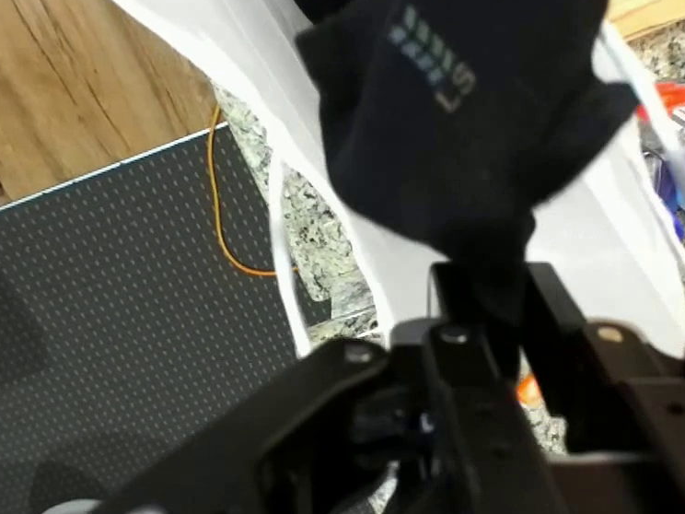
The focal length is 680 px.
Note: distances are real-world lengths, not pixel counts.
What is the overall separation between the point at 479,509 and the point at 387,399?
0.045m

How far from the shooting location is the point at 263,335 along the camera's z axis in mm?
1609

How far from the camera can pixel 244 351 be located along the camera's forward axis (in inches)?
64.04

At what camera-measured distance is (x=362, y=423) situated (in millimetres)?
119

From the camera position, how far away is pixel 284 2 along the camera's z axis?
8.37 inches

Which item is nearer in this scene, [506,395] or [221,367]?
[506,395]

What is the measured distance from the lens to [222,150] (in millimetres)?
1436

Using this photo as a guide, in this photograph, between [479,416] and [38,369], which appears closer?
[479,416]

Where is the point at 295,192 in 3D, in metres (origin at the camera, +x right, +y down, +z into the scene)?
(-0.039, -0.054, 0.569)

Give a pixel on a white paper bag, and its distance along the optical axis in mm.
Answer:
(233,24), 207 mm

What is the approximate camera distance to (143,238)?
1508 millimetres

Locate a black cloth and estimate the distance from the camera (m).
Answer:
(465, 81), 0.136 m

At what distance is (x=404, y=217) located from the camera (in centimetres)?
15.0

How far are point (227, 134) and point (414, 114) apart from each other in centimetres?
132.4

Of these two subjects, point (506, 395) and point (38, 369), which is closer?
point (506, 395)

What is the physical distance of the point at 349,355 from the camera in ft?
0.393

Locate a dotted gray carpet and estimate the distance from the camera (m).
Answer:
(13, 283), 1.556 m

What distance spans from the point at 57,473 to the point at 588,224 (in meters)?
1.841

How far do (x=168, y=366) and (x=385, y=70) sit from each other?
1589mm

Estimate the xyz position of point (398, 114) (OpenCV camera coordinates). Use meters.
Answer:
(0.012, -0.030, 0.143)
